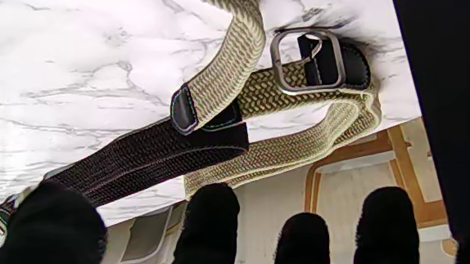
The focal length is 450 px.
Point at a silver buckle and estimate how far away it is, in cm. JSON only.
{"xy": [318, 33], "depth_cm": 27.7}
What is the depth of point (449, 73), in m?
0.191
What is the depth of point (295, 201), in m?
0.693
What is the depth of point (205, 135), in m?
0.380
